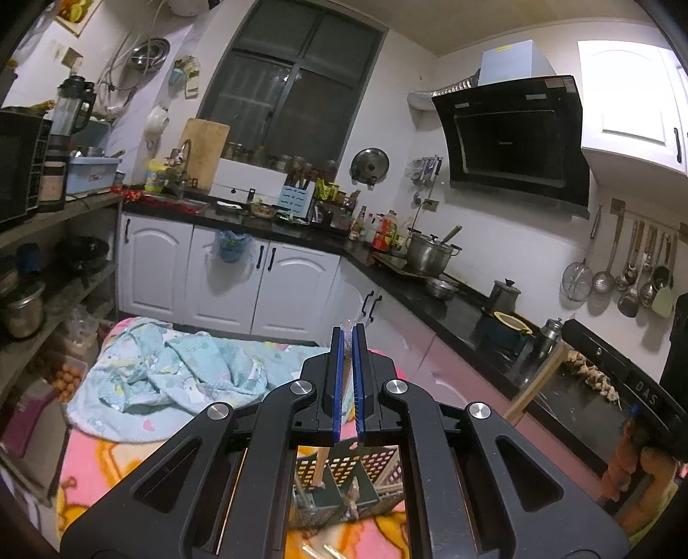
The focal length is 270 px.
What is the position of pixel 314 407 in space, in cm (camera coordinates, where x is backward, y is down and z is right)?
(-7.1, 4.0, -0.9)

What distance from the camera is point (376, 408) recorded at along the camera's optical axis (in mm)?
72

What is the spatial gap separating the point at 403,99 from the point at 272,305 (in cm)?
188.7

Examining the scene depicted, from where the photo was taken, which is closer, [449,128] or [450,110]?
[450,110]

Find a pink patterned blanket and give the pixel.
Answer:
[99,465]

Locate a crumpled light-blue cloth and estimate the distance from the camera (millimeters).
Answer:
(172,370), 408 millimeters

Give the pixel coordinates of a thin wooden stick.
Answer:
(320, 468)

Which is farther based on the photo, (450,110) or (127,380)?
(450,110)

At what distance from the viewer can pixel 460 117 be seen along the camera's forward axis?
1146 millimetres

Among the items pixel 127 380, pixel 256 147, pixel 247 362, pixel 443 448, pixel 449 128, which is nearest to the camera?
pixel 443 448

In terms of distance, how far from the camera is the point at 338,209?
1.858 meters

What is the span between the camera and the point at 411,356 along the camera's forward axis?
865 millimetres

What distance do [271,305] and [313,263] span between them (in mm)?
338

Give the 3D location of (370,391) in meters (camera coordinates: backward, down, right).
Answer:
(-0.078, 0.037, 0.008)

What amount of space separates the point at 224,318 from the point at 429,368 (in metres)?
1.131

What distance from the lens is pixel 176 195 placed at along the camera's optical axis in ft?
4.528

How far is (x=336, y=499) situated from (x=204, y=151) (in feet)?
6.120

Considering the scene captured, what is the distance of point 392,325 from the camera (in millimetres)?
1001

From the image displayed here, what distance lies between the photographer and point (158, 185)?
135.1 centimetres

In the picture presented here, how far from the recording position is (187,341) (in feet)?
1.579
